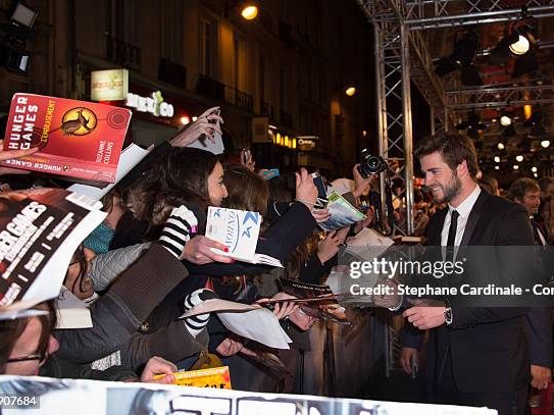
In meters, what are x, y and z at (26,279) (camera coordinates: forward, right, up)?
(1.01, -0.43, -0.12)

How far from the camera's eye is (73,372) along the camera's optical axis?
1.56m

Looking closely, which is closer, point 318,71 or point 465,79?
point 465,79

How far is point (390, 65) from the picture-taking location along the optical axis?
828cm

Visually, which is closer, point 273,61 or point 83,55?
point 83,55

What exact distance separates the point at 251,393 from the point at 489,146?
27.1m

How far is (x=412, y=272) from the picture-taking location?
10.1 ft

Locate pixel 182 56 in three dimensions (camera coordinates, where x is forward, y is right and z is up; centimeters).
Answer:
(1682, -272, 433)

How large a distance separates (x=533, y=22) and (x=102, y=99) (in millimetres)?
8240

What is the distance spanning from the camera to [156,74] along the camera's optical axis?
15.5 m

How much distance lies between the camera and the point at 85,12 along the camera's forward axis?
12822 millimetres

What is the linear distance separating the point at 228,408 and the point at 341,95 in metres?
32.6

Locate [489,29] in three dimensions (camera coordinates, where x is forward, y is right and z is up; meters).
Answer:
(10.98, 3.99, 3.36)

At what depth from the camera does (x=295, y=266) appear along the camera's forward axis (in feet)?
11.2

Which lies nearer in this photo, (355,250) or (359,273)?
(359,273)

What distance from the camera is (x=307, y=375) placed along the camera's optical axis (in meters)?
3.57

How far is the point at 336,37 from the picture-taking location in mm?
32007

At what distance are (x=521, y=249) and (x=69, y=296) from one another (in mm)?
2028

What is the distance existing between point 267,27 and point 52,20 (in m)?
12.1

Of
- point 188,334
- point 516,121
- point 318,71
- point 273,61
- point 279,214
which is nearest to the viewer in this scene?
point 188,334

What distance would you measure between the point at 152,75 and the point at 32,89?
4.09 m

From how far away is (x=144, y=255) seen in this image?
1587 mm

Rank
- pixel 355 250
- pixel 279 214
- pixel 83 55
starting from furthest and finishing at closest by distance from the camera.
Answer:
1. pixel 83 55
2. pixel 355 250
3. pixel 279 214
